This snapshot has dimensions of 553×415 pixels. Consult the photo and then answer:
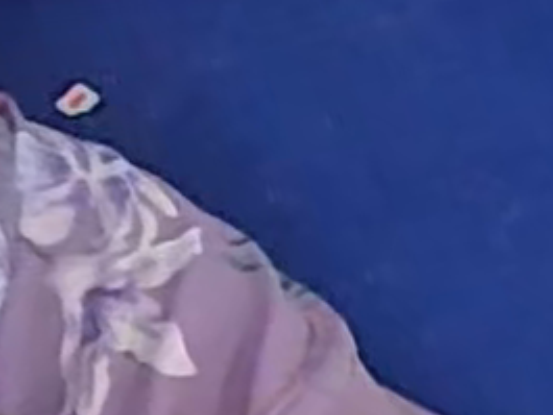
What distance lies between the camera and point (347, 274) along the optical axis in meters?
0.51

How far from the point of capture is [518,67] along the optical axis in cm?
55.4

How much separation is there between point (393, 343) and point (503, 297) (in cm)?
4.2

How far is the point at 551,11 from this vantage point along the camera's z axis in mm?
566

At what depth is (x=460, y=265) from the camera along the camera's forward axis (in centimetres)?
52.2

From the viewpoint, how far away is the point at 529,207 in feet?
1.76

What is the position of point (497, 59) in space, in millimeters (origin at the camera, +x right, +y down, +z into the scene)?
(79, -53, 556)

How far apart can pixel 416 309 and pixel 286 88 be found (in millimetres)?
91

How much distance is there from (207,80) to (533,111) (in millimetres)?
114

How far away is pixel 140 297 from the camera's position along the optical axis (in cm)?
42.0

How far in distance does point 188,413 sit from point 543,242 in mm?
167

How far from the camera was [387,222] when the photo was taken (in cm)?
52.6

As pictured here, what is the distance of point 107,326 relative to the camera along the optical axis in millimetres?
417

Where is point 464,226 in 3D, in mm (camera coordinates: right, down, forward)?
(63, 6, 529)

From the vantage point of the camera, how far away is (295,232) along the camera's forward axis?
1.702ft

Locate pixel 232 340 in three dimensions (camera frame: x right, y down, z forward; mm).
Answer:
(-11, 35, 418)
